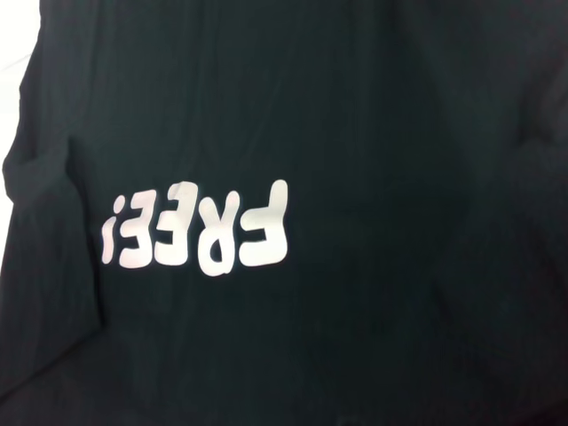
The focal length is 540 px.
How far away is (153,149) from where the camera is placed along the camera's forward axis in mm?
380

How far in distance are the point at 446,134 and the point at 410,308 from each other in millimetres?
77

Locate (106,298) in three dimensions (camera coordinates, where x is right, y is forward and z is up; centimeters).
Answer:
(-12.8, 37.9, -5.9)

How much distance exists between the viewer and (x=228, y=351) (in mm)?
296

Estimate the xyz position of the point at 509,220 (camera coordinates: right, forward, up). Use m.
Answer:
(0.087, 0.213, -0.002)

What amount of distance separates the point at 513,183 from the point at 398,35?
0.097 meters

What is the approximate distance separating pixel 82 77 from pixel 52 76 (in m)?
0.056

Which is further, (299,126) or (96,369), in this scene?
(96,369)

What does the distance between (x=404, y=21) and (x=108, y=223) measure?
0.251 meters

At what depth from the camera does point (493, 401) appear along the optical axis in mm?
205

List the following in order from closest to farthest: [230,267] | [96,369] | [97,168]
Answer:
1. [230,267]
2. [96,369]
3. [97,168]

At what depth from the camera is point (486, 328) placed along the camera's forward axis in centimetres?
21.1

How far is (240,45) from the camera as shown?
1.121 ft

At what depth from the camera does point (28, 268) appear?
0.446 meters

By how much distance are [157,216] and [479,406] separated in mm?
233

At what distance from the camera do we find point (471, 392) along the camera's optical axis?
21.0cm

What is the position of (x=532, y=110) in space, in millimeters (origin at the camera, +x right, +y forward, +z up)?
(96, 215, 41)

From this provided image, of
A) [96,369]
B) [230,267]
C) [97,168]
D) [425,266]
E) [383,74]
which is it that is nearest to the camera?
[425,266]

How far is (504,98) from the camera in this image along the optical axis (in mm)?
223

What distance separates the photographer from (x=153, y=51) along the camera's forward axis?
40.6 centimetres

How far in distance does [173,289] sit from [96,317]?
8.1 centimetres

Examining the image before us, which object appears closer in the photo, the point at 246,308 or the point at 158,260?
the point at 246,308
